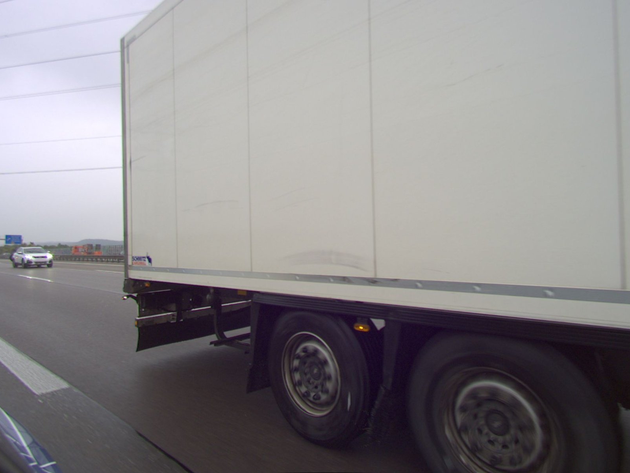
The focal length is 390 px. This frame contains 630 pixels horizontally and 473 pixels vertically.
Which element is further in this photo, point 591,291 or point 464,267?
point 464,267

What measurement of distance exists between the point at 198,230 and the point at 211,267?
39 centimetres

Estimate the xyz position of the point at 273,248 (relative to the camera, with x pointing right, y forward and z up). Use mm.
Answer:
(-317, 2981, -84)

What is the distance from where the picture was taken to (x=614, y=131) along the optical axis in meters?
1.57

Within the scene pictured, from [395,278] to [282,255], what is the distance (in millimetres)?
966

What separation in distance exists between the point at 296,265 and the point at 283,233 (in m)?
0.26

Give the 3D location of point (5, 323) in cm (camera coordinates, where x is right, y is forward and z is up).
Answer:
(-651, 849, -178)

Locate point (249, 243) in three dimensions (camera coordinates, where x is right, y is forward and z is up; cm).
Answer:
(-52, 318, -5)

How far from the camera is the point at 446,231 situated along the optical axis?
2.04 metres

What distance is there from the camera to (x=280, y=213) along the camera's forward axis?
287 centimetres

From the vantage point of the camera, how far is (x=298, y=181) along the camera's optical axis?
272cm

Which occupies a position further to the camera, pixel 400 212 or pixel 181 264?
pixel 181 264

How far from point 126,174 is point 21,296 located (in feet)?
40.0

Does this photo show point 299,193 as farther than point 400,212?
Yes

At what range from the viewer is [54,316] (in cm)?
913

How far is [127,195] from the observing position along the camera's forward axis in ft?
15.4

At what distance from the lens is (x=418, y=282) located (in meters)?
2.07

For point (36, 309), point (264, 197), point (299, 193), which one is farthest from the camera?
point (36, 309)

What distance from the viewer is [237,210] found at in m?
3.29

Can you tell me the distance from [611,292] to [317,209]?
172cm

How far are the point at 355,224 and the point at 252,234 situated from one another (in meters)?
1.02

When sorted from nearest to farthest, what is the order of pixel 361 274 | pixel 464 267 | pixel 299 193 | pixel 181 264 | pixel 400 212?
pixel 464 267, pixel 400 212, pixel 361 274, pixel 299 193, pixel 181 264

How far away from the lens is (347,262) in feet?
8.21
